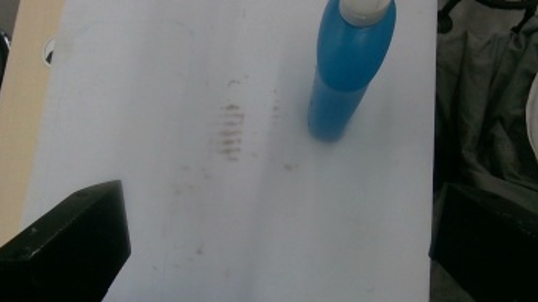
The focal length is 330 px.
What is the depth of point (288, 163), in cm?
39.2
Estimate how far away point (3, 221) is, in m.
0.444
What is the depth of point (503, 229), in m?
0.069
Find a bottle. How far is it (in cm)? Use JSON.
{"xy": [358, 20], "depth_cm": 21.8}
